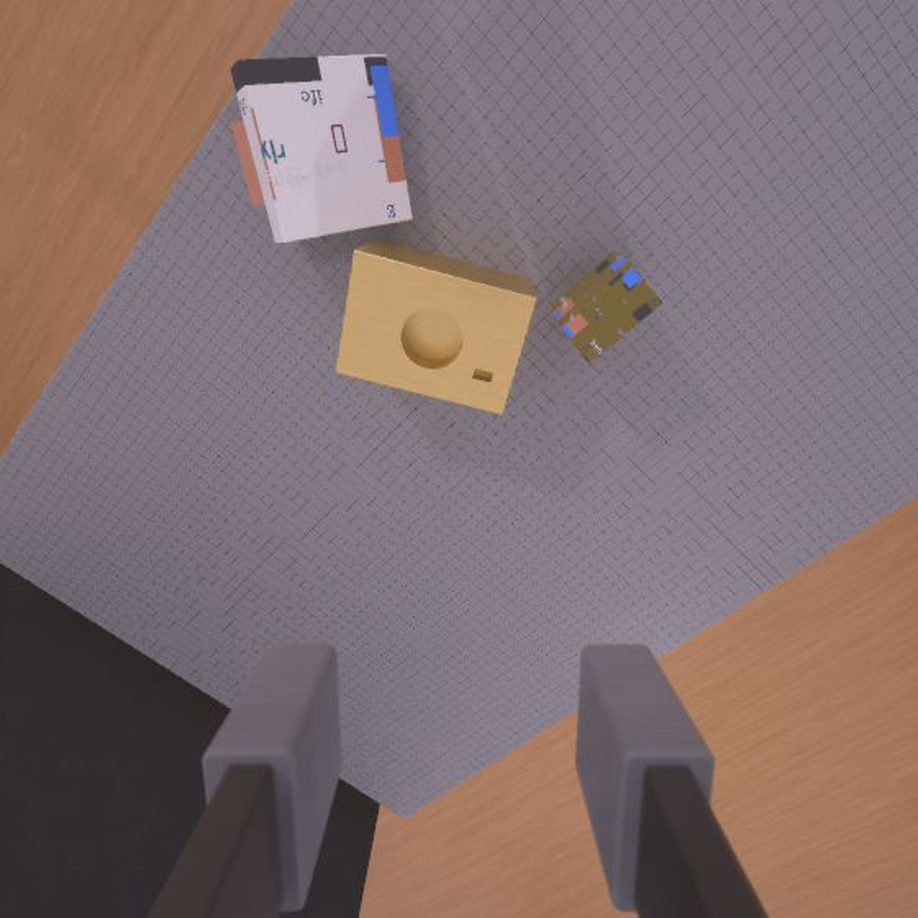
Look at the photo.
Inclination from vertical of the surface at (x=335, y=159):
54°
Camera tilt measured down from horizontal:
64°
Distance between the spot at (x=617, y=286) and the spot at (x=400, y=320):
122 millimeters
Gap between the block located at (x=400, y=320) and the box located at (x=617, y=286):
17 millimeters
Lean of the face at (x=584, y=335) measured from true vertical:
90°
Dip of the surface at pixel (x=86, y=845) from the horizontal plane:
90°
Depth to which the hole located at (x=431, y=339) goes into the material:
20 millimeters
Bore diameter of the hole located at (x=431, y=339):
36 millimeters
